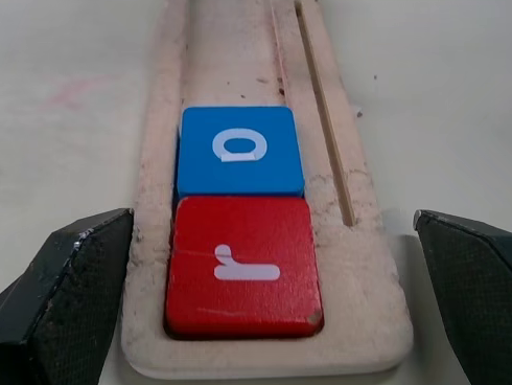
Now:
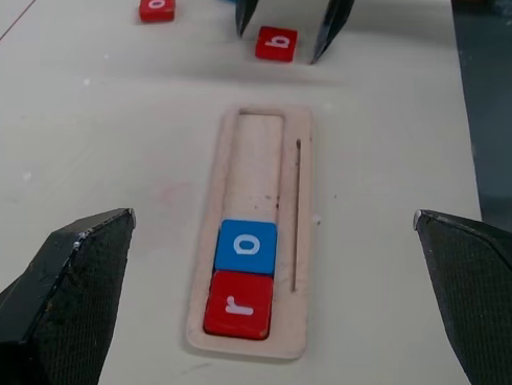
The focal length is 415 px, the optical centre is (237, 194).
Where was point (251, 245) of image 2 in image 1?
[249, 145]
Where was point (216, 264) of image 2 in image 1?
[180, 186]
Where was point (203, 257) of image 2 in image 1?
[150, 180]
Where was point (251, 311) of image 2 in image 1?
[275, 271]
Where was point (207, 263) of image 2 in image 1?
[160, 189]
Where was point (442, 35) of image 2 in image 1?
out of view
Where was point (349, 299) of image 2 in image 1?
hidden
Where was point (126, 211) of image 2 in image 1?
on the gripper
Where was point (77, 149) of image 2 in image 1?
out of view
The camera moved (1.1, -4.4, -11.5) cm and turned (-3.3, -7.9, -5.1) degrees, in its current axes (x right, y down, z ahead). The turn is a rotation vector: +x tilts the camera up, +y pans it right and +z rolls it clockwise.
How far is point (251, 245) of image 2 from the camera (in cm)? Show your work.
Match in image 1: (249, 145)
Lens distortion: small
Without the rotation = (249, 145) rotated by (3.3, 7.9, 5.1) degrees = (313, 124)
Disparity in y = 124 − 245 = -121 px
Pixels from centre = 124 − 194 = -70 px
Depth = (focal length × move down − pixels from centre × move ahead) ÷ disparity = (415 × (-4.4) − (-70) × (-11.5)) ÷ (-121) = (-1826 − 805) ÷ (-121) = -2631 ÷ (-121) = 21.7 cm
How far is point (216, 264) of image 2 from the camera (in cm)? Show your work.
Match in image 1: (180, 186)
Lens distortion: small
Without the rotation = (180, 186) rotated by (3.3, 7.9, 5.1) degrees = (239, 160)
Disparity in y = 160 − 264 = -104 px
Pixels from centre = 160 − 194 = -34 px
Depth = (focal length × move down − pixels from centre × move ahead) ÷ disparity = (415 × (-4.4) − (-34) × (-11.5)) ÷ (-104) = (-1826 − 391) ÷ (-104) = -2217 ÷ (-104) = 21.3 cm
